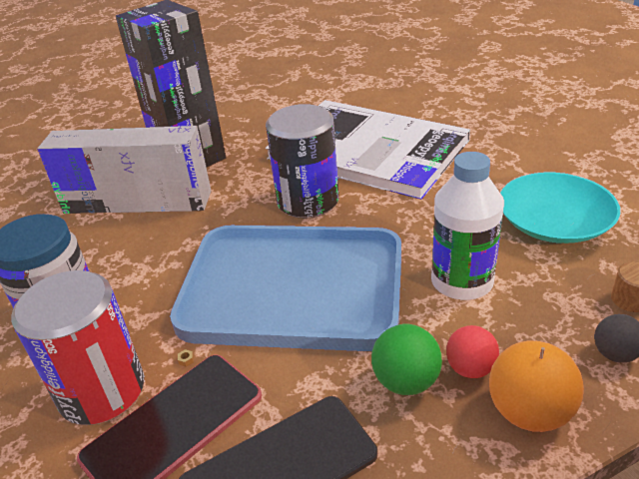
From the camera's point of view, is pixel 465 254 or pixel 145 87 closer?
pixel 465 254

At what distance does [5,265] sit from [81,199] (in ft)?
0.73

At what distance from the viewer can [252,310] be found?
60.5 cm

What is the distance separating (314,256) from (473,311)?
6.85 inches

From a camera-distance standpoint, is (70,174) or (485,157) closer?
(485,157)

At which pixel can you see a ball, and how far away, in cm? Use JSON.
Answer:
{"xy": [406, 359], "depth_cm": 48.2}

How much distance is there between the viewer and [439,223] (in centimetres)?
56.4

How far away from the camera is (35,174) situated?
2.783ft

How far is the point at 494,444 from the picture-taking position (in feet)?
1.56

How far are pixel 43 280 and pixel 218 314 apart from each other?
6.55 inches

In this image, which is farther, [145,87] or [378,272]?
[145,87]

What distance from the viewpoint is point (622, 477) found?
1.12 m

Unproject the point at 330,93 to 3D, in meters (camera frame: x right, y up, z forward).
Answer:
(0.018, 0.226, 0.975)

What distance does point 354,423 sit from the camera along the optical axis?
1.606ft

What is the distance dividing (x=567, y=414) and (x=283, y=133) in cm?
38.1

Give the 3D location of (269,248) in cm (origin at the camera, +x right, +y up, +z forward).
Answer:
(-5.4, -1.0, 67.8)

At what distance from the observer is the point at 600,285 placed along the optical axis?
23.60 inches

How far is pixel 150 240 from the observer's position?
0.71 m
